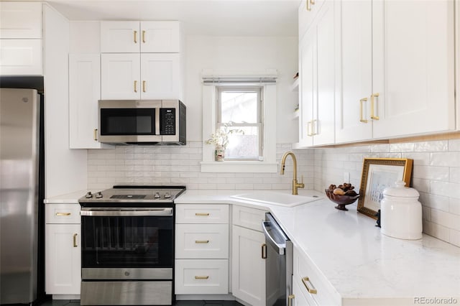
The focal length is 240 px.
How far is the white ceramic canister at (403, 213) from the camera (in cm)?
104.2
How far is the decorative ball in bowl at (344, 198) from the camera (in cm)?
154.2
